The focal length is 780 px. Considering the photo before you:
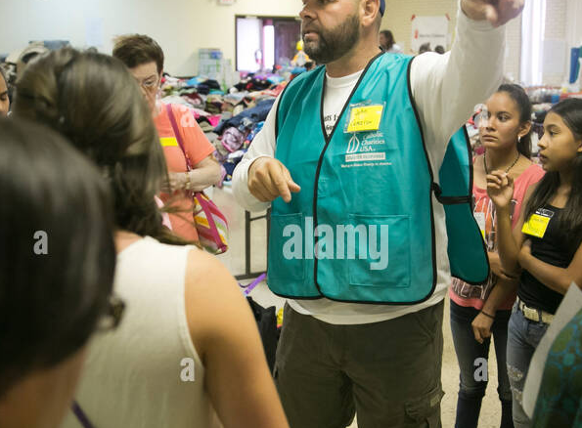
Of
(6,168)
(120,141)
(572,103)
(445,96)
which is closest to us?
(6,168)

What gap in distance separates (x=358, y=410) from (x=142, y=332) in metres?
1.28

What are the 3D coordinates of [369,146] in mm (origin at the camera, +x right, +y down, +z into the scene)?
(213, -181, 2126)

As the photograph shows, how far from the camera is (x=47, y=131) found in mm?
612

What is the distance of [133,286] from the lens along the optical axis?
3.72ft

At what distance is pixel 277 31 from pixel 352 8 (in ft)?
52.3

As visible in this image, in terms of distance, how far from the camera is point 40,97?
4.09 feet

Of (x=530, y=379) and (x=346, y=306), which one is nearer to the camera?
(x=530, y=379)

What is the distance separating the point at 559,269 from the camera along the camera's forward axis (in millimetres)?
2709

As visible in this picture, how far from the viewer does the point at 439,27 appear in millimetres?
14037

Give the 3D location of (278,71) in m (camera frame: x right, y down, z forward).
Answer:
(-0.17, -2.05, 11.67)

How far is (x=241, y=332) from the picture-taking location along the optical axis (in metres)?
1.15

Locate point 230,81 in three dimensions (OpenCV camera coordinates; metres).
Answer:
(-0.91, -2.00, 12.26)

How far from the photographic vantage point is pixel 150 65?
3.58 metres

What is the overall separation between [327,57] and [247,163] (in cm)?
39

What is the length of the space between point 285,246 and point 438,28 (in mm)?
12561

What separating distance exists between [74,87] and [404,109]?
110 cm

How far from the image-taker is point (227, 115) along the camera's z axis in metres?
7.15

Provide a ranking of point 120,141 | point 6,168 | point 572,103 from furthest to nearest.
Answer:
1. point 572,103
2. point 120,141
3. point 6,168

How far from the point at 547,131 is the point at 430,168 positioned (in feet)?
2.94

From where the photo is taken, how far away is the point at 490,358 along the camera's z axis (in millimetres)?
4795

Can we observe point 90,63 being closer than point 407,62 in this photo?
Yes

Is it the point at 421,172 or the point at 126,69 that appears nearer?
the point at 126,69
